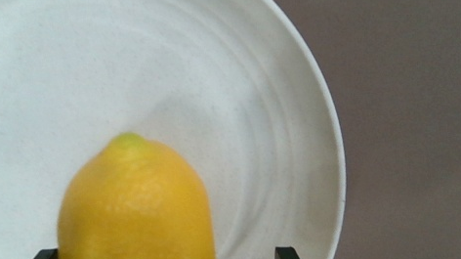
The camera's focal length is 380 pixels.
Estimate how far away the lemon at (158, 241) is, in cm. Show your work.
Physical size ~ 6.1 cm
Edges: (59, 247), (213, 238)
Apparent size = sqrt((213 - 59)**2 + (247 - 238)**2) = 154 px
Distance from the camera = focal length * physical size / apparent size = 380 * 6.1 / 154 = 15.1 cm
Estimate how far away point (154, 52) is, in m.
0.164
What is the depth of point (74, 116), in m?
0.170
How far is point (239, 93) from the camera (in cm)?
16.4
